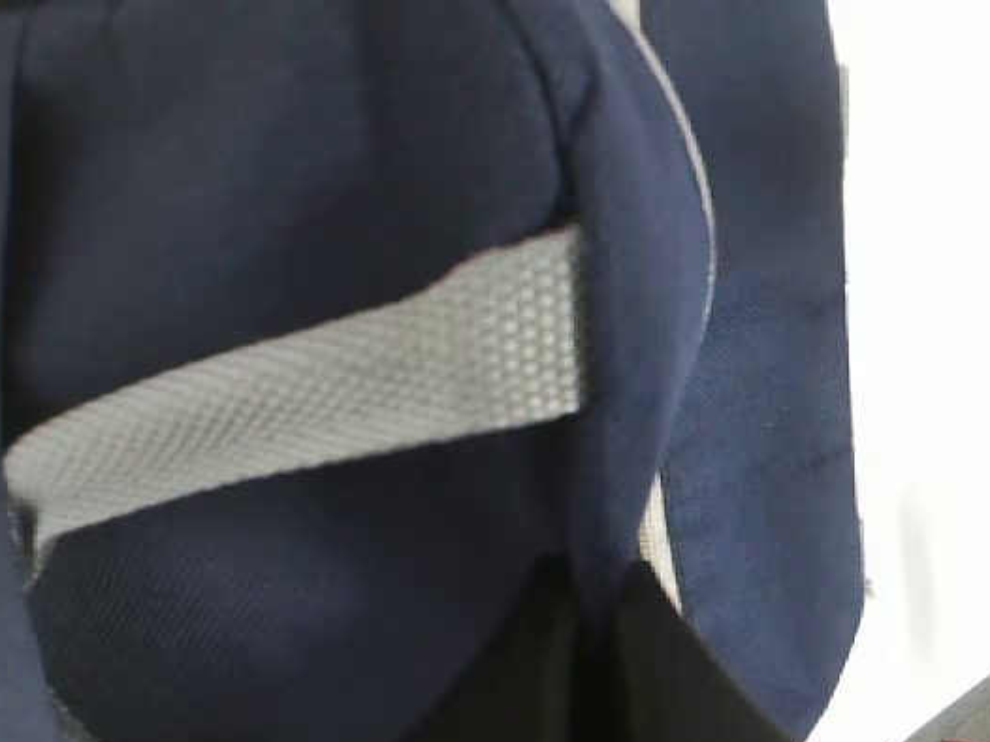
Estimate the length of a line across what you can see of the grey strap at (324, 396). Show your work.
True span ≈ 7.3 cm
Opposite edges: (14, 494), (578, 317)
Span in the image = √((578 − 14)² + (494 − 317)²) = 591 px
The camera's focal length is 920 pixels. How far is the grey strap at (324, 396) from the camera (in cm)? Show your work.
Distance from the camera = focal length × true span ÷ span in the image = 920 × 7.3 ÷ 591 = 11.4 cm
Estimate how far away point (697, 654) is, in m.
0.09
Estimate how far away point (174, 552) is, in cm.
12.8
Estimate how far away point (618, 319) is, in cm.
10.7
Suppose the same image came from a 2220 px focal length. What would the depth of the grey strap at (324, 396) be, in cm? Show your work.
Distance from the camera = focal length × true span ÷ span in the image = 2220 × 7.3 ÷ 591 = 27.4 cm
